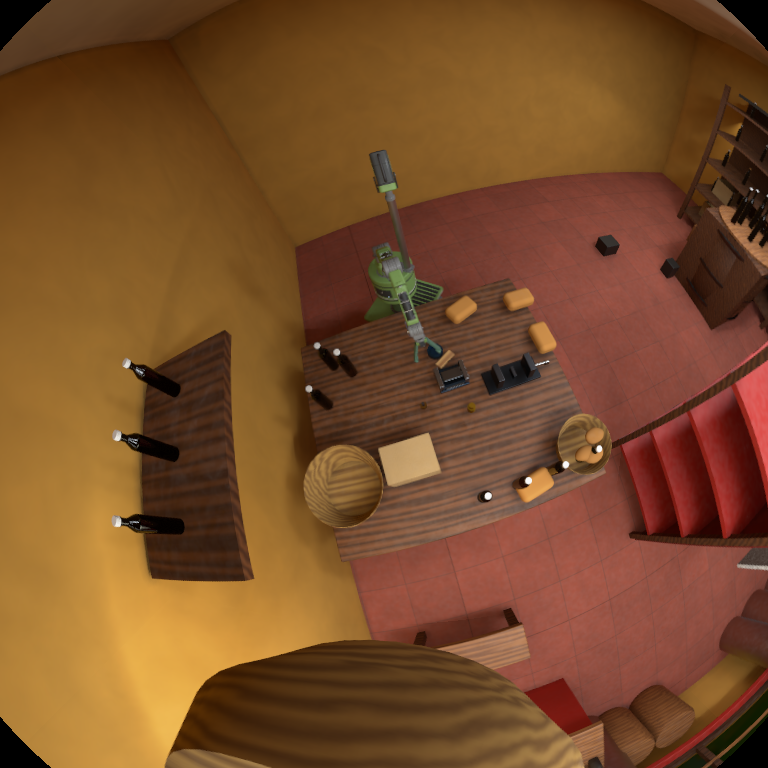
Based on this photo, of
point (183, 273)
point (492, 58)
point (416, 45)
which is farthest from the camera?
point (492, 58)

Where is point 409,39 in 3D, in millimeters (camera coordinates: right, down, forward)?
(271, -3660, 1743)

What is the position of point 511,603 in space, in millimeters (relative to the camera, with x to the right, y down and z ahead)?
(1059, 1822, 1933)

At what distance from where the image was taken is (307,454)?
242.4 centimetres

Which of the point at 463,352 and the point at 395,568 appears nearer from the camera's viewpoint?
the point at 463,352

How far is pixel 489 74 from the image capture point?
2174 mm

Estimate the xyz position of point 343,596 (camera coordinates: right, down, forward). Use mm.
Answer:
(-315, 1655, 1976)

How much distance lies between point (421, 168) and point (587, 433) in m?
3.807

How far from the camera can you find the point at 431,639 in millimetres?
1948

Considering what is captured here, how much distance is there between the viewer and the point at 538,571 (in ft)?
6.524

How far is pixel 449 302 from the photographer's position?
86.64 inches

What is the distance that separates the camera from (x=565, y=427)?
160.9cm

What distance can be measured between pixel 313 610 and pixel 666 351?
4.053 meters

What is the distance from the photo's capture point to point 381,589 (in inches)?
87.52

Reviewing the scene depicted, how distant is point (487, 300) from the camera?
213.7 cm

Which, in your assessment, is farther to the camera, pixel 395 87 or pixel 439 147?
pixel 439 147

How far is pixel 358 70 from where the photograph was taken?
204.0cm

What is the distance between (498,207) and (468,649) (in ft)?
16.081

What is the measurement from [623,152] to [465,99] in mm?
3385

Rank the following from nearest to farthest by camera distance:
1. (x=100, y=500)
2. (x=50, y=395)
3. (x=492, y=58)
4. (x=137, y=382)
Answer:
(x=50, y=395) < (x=100, y=500) < (x=137, y=382) < (x=492, y=58)

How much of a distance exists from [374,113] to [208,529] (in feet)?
13.250

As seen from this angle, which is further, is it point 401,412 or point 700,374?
point 700,374

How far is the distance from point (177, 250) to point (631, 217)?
554.0 cm
